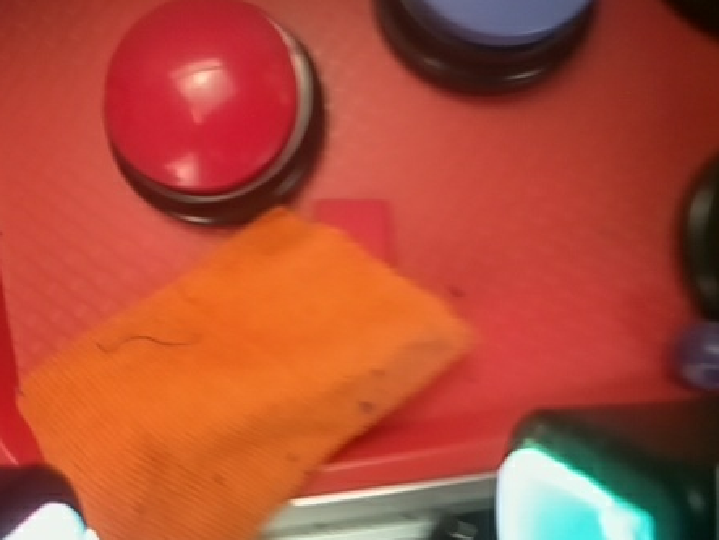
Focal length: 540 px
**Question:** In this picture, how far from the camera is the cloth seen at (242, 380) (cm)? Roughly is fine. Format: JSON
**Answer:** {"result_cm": 19}

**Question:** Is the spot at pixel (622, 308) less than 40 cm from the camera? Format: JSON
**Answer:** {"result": true}

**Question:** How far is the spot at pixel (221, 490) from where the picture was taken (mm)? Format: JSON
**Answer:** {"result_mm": 183}

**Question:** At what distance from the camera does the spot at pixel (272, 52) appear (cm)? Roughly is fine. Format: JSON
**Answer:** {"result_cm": 19}

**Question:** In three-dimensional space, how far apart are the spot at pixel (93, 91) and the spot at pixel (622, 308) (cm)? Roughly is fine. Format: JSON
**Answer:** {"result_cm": 24}

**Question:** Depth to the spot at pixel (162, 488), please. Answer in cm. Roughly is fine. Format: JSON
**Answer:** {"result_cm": 18}

